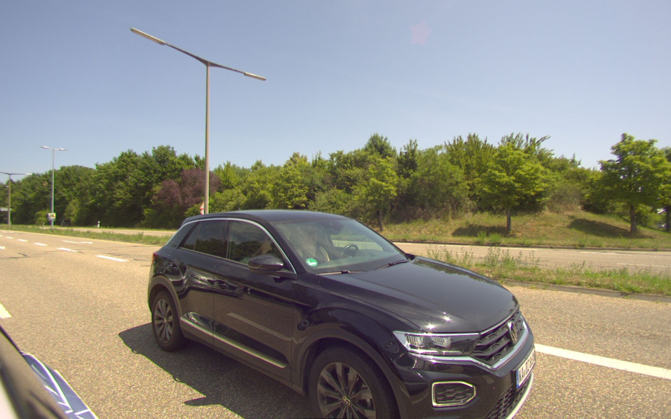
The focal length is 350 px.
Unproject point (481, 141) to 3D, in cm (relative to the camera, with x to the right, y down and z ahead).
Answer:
(1374, -595, 3177)

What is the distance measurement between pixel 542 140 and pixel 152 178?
175 feet

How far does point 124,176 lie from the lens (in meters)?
60.3

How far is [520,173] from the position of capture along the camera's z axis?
23032 millimetres

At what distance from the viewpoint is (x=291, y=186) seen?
3435cm

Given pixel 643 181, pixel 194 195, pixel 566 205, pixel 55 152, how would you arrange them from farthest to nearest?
pixel 194 195 > pixel 55 152 > pixel 566 205 > pixel 643 181

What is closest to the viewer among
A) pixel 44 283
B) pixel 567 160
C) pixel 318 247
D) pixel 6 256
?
pixel 318 247

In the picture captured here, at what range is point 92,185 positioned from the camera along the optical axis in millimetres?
65746

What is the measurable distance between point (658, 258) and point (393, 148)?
29610 mm

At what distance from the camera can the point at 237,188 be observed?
4779 centimetres

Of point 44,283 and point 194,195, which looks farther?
point 194,195

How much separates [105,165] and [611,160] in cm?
7867

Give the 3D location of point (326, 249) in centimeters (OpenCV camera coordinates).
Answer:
(-5, 47, 413)

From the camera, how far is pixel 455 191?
2834 centimetres

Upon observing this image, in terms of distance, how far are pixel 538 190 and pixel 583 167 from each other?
44.1 ft

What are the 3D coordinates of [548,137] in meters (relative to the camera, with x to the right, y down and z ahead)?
(22.48, -7.12, 35.84)

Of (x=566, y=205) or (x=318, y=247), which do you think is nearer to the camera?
(x=318, y=247)

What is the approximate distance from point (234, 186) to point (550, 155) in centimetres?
3783

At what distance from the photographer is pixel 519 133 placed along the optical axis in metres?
36.9

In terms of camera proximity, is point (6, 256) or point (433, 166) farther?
point (433, 166)

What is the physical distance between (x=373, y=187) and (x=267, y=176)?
53.8 ft

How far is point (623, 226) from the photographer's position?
27344 millimetres

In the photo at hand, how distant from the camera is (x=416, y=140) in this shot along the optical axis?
31.5 meters
